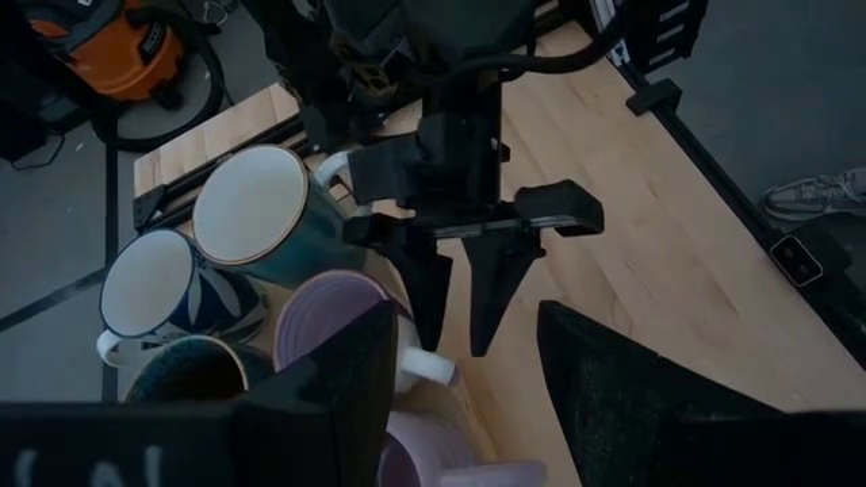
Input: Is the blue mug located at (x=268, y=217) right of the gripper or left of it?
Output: left
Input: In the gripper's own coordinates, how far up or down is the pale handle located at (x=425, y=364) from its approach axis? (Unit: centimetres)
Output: 10.9 centimetres down
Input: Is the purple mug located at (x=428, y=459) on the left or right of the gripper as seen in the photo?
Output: left
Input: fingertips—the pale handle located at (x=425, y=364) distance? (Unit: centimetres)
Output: 17.7 centimetres
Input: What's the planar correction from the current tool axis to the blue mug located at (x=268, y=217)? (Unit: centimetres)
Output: 12.6 centimetres left and 2.7 centimetres down
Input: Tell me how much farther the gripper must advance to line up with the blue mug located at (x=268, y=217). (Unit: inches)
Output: 7.5 inches
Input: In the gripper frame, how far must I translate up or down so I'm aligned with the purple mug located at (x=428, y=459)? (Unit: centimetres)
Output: 12.8 centimetres down
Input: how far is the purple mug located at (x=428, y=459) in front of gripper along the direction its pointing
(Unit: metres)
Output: 0.081 metres
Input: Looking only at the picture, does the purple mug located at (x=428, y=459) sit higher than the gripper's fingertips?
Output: no
